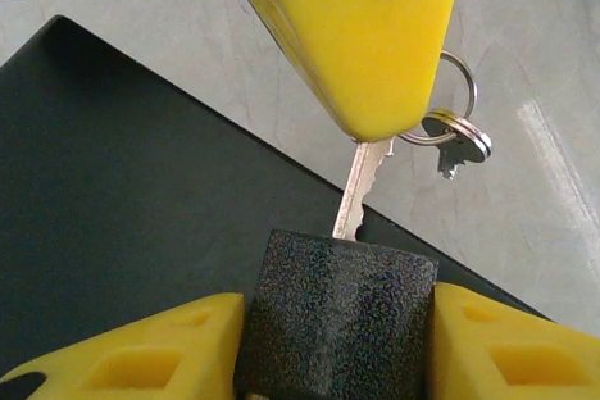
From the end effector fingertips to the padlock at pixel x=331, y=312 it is ten millimetres.
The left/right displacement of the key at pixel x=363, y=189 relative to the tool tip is six millimetres right.
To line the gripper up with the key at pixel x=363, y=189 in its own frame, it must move eighteen millimetres up.
